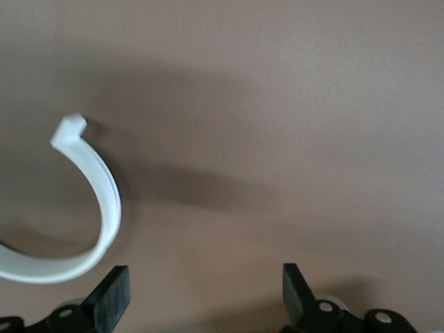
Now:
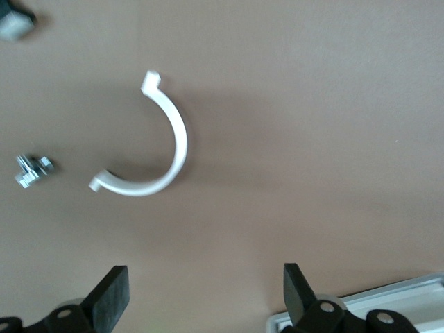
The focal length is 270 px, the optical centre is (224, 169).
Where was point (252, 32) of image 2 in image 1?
[229, 80]
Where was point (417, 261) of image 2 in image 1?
out of view
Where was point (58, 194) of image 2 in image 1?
out of view
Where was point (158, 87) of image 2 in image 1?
[81, 136]
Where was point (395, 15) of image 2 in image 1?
[419, 91]
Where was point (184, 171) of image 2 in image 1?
[114, 249]
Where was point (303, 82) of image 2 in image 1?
[291, 157]
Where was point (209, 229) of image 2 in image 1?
[145, 321]
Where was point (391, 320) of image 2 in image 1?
on the gripper
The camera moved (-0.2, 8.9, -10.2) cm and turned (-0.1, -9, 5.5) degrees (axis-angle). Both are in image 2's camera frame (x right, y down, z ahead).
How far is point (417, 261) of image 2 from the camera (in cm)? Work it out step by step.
Match in image 1: out of view, so can't triangulate
Depth ≈ 39.6 cm
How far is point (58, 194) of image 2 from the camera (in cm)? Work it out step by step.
Match in image 1: out of view, so can't triangulate
Depth ≈ 43.5 cm
